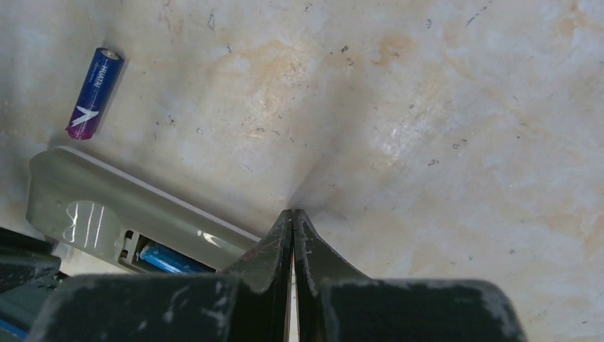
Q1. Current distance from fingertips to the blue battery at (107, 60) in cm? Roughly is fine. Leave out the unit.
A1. 10

